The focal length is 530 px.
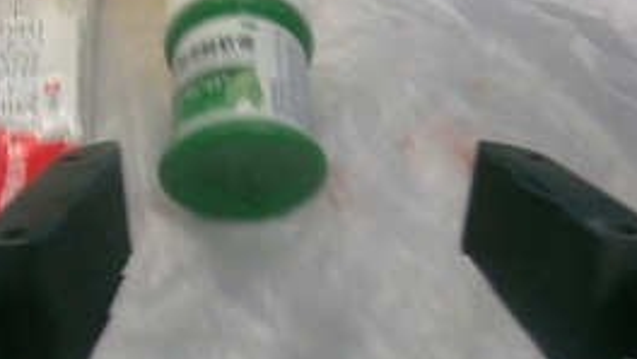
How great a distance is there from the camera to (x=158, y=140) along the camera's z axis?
0.144 m

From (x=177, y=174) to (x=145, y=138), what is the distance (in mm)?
33

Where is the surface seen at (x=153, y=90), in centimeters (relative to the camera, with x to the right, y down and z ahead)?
(-4.9, -2.6, 15.3)

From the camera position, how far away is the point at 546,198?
86 millimetres

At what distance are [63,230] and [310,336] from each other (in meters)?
0.069

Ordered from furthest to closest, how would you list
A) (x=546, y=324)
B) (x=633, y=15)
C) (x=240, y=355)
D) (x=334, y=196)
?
(x=633, y=15), (x=334, y=196), (x=240, y=355), (x=546, y=324)

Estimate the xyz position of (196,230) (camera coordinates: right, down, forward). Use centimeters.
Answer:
(-3.1, 1.3, 13.2)

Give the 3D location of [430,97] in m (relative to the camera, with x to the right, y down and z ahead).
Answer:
(0.035, -0.026, 0.174)

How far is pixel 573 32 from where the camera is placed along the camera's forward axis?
0.667ft

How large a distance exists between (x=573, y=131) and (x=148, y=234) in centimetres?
13.7

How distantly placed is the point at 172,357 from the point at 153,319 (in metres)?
0.010

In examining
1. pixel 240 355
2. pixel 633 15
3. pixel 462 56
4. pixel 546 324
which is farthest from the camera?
pixel 633 15

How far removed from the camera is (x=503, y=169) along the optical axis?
0.097 metres

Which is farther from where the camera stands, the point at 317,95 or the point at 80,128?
the point at 317,95

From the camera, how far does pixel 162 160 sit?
11.4cm

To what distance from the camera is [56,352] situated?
0.229ft

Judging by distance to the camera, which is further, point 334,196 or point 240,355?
point 334,196

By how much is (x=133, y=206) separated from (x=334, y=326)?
5.9 centimetres

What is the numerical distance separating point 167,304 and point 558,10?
0.584 feet

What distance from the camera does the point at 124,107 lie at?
0.148 meters

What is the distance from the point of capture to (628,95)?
191 millimetres

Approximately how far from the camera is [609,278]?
0.076 m

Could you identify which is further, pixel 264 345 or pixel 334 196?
pixel 334 196
